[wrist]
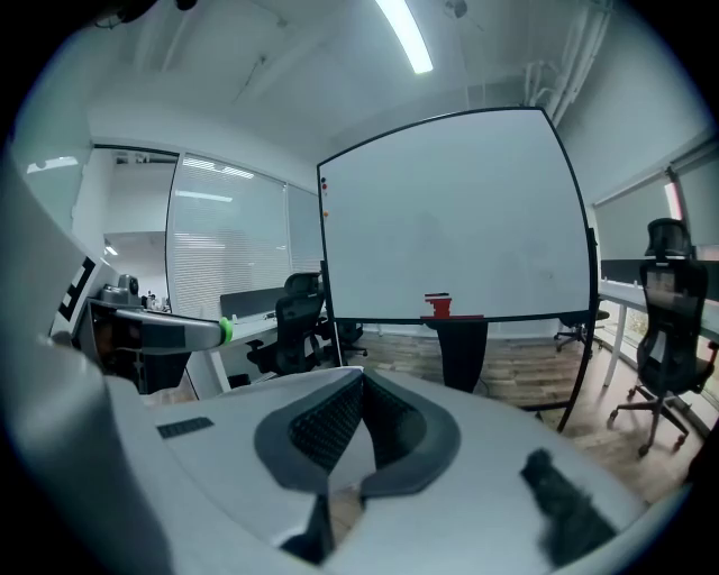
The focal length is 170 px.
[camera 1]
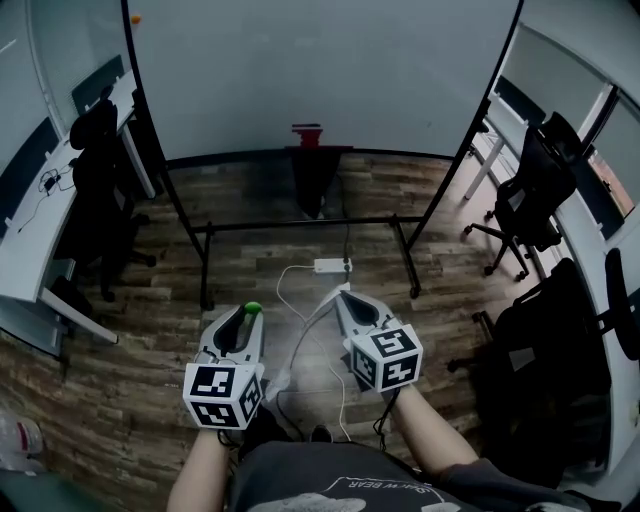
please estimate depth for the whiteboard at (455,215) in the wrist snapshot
roughly 57.7 centimeters

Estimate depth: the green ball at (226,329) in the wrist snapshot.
roughly 14.0 centimeters

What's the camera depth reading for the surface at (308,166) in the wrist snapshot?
roughly 232.5 centimeters

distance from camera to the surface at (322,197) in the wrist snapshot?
roughly 86.5 centimeters

